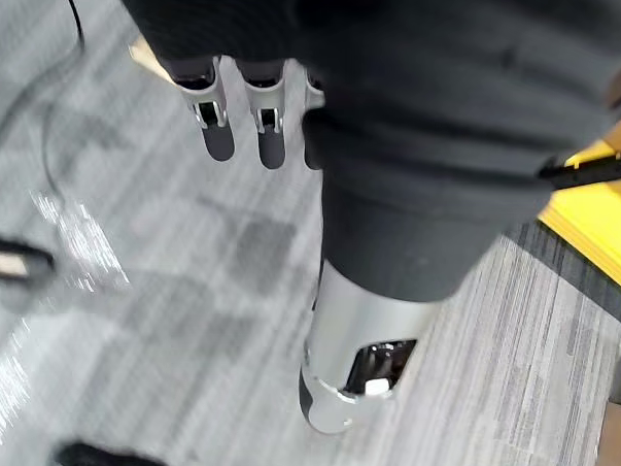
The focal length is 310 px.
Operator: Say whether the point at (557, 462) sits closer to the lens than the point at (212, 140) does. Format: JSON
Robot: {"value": false}
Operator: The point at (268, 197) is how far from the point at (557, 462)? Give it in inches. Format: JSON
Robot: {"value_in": 38.0}
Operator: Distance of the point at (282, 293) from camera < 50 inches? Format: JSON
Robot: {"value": true}
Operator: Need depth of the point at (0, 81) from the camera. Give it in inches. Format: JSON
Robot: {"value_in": 19.8}
